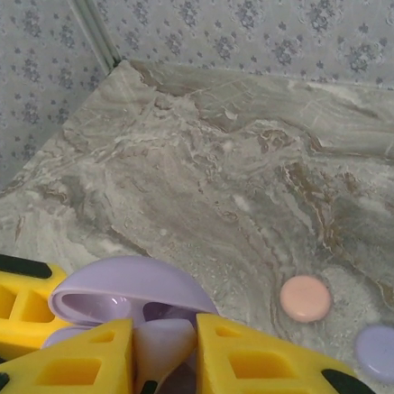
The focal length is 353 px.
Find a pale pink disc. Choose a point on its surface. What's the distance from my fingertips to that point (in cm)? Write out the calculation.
Where the fingertips would meet: pixel (164, 333), depth: about 9.3 cm
Pale pink disc: pixel (306, 299), depth: about 36.5 cm
Forward = object depth - fingertip depth = 36.5 - 9.3 = 27.2 cm
Right of the fingertips: about 15.0 cm
Down from the fingertips: about 6.7 cm
Total distance = sqrt(forward^2 + right^2 + down^2) = sqrt(27.2^2 + 15.0^2 + 6.7^2) = 31.8 cm
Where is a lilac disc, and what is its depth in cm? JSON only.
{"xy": [386, 352], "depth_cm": 31.4}
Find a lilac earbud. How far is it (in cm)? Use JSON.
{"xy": [161, 345], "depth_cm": 8.2}
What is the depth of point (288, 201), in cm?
45.8
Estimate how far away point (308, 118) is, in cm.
52.7
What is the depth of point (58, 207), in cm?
59.4
